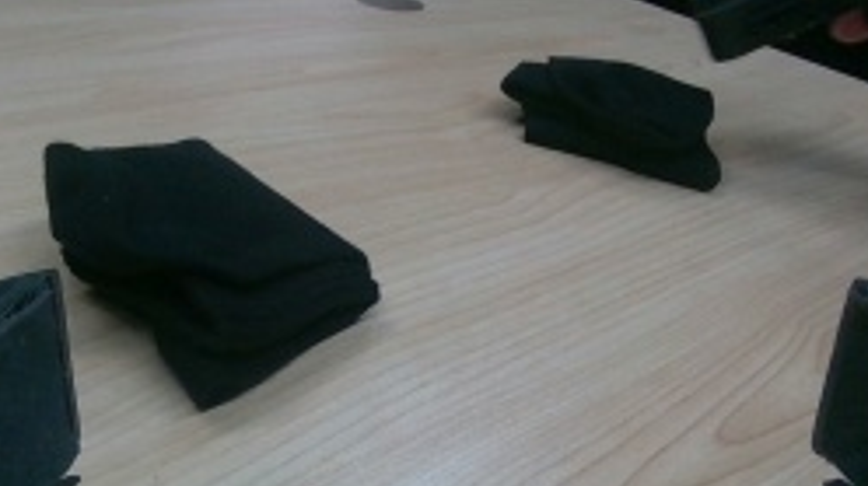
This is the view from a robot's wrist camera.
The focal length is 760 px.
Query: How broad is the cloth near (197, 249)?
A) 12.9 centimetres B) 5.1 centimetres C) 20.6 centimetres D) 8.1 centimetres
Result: D) 8.1 centimetres
